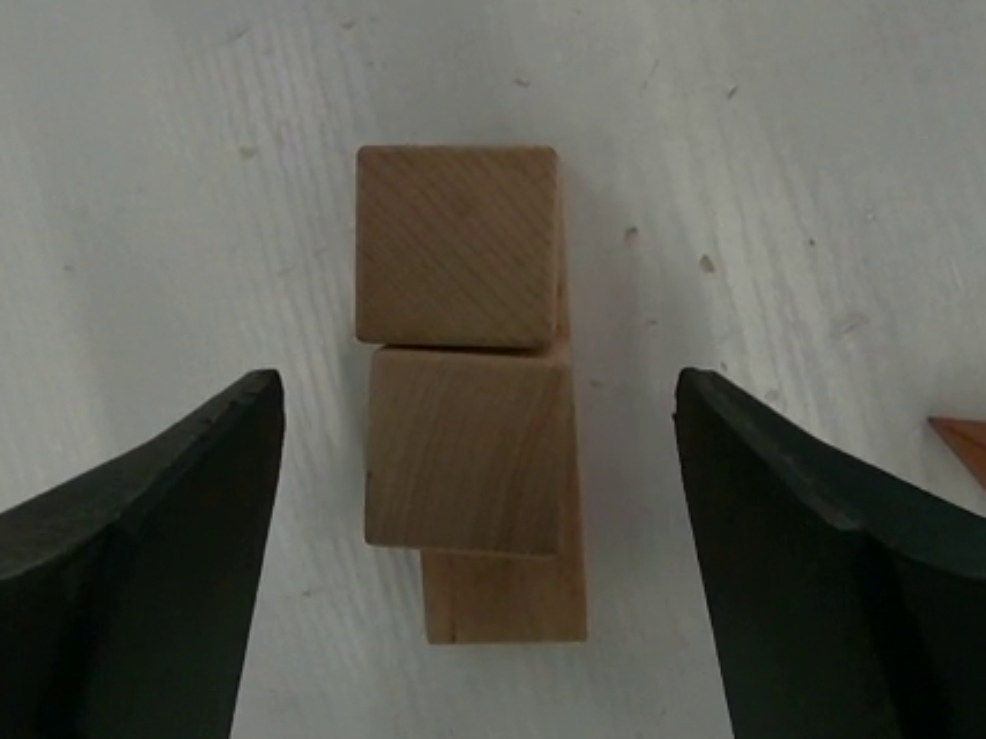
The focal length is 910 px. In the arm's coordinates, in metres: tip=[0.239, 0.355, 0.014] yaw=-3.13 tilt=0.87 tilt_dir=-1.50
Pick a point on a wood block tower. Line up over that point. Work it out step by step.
Wood block tower: at (472, 451)
Spot straight below the gripper: (485, 370)
Error right in the picture ~ -0.001 m
Error up in the picture ~ -0.011 m
Picture right, in the arm's axes = (cos(yaw), sin(yaw)) = (cos(-3.13), sin(-3.13)) = (-1.000, -0.012)
Picture up, in the arm's axes = (-sin(yaw), cos(yaw)) = (0.012, -1.000)
Move = error right * picture right + error up * picture up = -0.001 * (-1.000, -0.012) + (-0.011) * (0.012, -1.000) = (0.001, 0.011) m
Target = tip + move = (0.239, 0.355) + (0.001, 0.011) = (0.240, 0.366) m
Length of the move = sqrt(0.001**2 + 0.011**2) = 0.011 m
Lined up to begin with (within 0.02 m)? 0.011 < 0.02, so yes
